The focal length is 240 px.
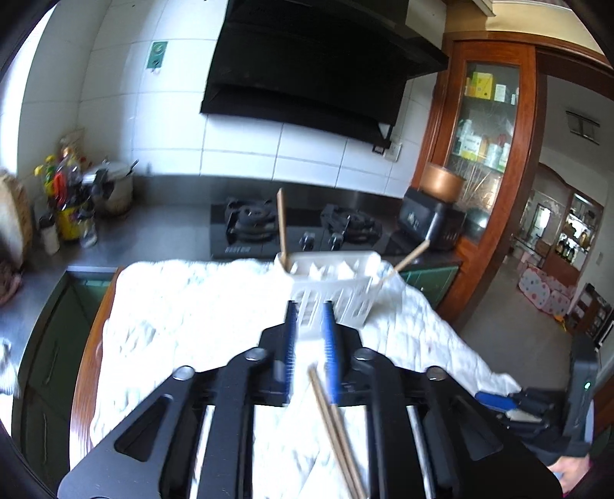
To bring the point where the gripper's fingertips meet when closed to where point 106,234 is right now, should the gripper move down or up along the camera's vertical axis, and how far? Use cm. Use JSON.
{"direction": "up", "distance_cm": 8.0}

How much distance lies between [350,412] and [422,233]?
0.899 m

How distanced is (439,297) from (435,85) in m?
1.263

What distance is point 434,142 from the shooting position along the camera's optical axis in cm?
116.7

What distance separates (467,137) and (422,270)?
2.735 ft

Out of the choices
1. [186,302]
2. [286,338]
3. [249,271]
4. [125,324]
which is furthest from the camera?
[249,271]

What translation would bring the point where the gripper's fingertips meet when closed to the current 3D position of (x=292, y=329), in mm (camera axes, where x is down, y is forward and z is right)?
(0, -34, -7)

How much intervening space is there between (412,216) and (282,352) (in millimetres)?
1092

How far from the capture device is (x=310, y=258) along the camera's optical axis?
0.385 meters

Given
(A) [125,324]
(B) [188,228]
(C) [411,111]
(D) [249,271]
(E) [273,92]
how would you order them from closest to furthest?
(A) [125,324] < (D) [249,271] < (B) [188,228] < (E) [273,92] < (C) [411,111]

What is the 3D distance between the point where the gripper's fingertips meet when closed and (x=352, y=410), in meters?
0.265

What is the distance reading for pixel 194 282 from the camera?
1.525 ft

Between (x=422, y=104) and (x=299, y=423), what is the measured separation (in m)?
1.541

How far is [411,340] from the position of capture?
444 mm

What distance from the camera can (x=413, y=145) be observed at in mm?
1224

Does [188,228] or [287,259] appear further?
[188,228]

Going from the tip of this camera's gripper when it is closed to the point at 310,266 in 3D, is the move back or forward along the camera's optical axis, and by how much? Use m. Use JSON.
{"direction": "forward", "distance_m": 0.260}

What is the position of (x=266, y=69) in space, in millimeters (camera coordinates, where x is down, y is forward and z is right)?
(-683, 707, -167)

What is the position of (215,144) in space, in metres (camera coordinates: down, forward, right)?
(-0.439, 0.876, -0.396)

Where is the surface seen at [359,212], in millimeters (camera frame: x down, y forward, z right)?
(-165, 1081, 233)

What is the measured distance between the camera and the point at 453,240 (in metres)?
1.002

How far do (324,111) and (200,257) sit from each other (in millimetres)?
782

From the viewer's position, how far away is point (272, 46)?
656mm

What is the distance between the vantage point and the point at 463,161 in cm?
106.1

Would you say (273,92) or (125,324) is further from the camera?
(273,92)

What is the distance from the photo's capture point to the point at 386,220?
1257 mm

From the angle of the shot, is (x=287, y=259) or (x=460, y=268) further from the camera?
(x=460, y=268)
